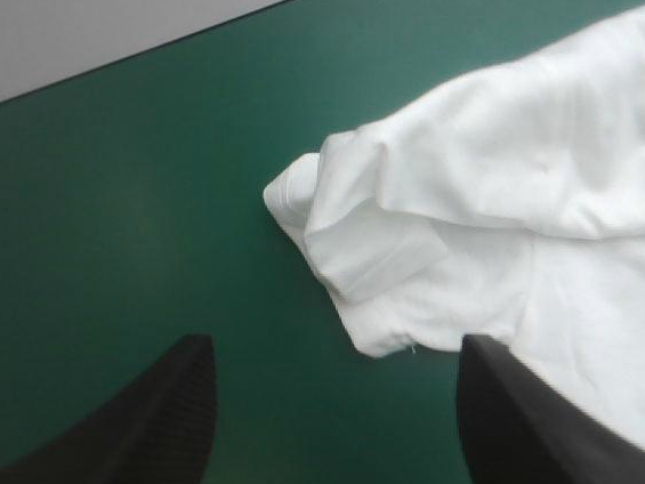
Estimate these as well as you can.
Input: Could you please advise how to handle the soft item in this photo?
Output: Pinch it gently by an edge and lift it slowly so that it doesn't snag, then smooth out the folds.
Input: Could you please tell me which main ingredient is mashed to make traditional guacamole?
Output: Avocado
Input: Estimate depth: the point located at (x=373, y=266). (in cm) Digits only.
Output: 24.6
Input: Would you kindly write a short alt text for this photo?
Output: A crumpled white cloth lies on a dark green surface, with two dark gripper fingers at the bottom edge.
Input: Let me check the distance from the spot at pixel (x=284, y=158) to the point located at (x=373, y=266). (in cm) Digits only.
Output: 7.6
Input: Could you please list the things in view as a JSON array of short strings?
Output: ["white cloth", "green surface", "two dark gripper fingers", "grey area in the top left corner"]
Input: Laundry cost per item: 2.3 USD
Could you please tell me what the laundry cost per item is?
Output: 2.3 USD
